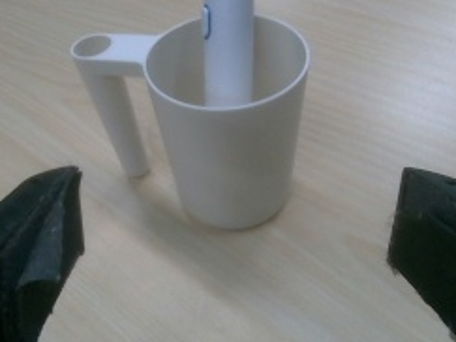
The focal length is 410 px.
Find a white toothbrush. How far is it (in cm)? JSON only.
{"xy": [228, 14], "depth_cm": 18.8}
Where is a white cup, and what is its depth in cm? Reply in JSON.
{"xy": [233, 128], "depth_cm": 17.0}
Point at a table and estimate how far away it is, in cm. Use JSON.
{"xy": [385, 113], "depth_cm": 28.8}
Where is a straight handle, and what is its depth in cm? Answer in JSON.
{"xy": [113, 93], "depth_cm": 21.3}
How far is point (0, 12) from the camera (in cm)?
46.0
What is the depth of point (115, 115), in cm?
22.7
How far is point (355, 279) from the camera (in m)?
0.213
